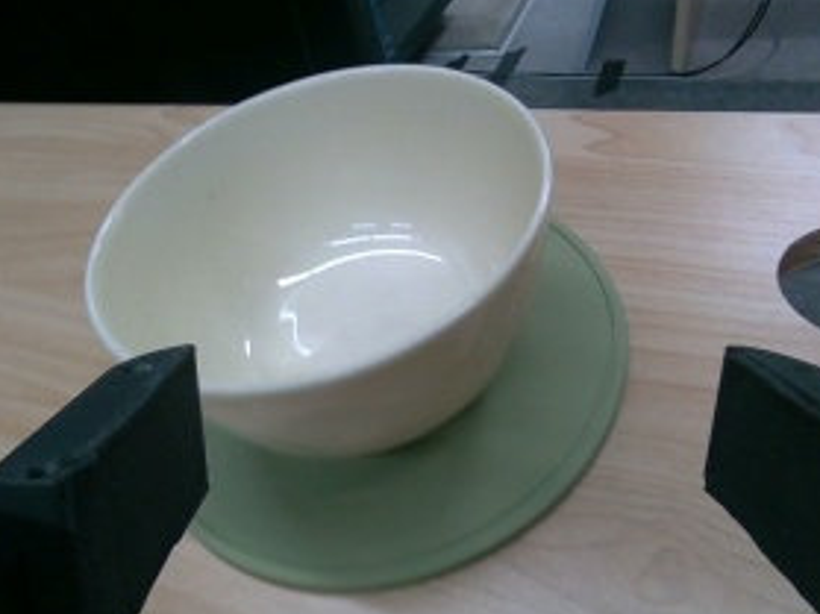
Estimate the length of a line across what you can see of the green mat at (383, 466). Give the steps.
Physical size ≈ 13.5 cm
Endpoints: (221, 559), (627, 329)
Size in the image = √((627 − 221)² + (559 − 329)²) = 467 px
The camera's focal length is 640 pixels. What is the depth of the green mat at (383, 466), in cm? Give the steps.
Distance = focal length × physical size / size in the image = 640 × 13.5 / 467 = 18.5 cm
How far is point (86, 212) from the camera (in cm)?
31.6
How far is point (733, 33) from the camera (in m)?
1.40
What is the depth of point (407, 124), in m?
0.20
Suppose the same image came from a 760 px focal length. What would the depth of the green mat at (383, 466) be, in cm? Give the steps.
Distance = focal length × physical size / size in the image = 760 × 13.5 / 467 = 22.0 cm
